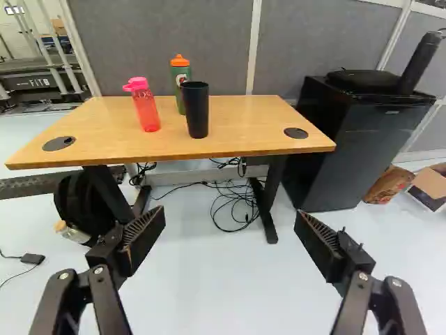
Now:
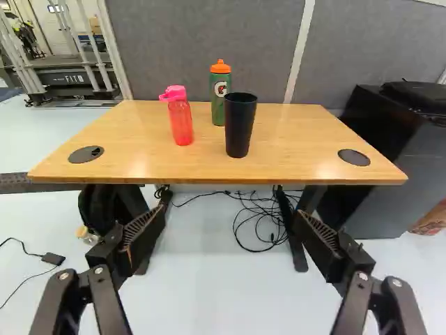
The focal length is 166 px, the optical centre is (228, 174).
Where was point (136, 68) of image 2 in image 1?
[103, 65]
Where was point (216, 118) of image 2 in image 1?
[180, 108]
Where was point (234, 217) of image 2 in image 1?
[211, 203]
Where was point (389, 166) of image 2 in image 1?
[323, 137]
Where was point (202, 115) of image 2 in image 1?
[168, 107]
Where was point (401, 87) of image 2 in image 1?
[339, 75]
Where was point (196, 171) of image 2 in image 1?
[162, 150]
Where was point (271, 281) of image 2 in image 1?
[246, 254]
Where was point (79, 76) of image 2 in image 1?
[45, 79]
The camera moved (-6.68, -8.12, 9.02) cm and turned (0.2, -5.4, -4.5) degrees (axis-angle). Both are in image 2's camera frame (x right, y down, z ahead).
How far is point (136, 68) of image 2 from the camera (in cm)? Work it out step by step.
Match in image 1: (103, 65)
Lens distortion: small
Without the rotation = (103, 65) rotated by (-0.2, 5.4, 4.5) degrees = (134, 64)
Shift in y = 64 - 68 = -4 px, too small to triangulate
Estimated depth ≈ 81.2 cm
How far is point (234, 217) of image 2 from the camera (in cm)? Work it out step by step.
Match in image 1: (211, 203)
Lens distortion: small
Without the rotation = (211, 203) rotated by (-0.2, 5.4, 4.5) degrees = (224, 203)
Shift in y = 203 - 217 = -14 px
Pixels from centre = 203 - 174 = 29 px
Depth = (focal length · move down - pixels from centre · move ahead) / shift = (166 · (-8.12) - 29 · 9.02) / (-14) = (-1347.92 - 261.58) / (-14) = -1609.5 / (-14) = 115.0 cm
